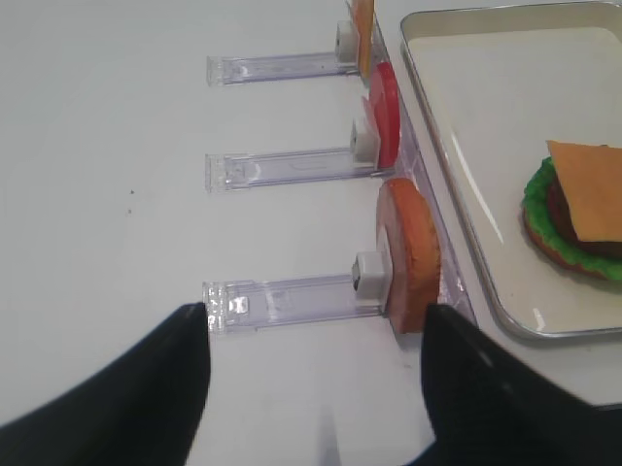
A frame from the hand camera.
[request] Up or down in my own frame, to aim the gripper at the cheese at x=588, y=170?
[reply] down
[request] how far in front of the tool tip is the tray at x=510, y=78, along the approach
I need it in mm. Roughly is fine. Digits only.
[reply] 389
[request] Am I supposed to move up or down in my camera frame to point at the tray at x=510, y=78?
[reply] up
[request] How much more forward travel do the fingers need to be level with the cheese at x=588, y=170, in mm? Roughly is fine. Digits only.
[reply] 222
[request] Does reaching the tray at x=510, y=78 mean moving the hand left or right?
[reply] right
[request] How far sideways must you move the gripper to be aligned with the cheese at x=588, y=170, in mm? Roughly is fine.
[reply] 197 right
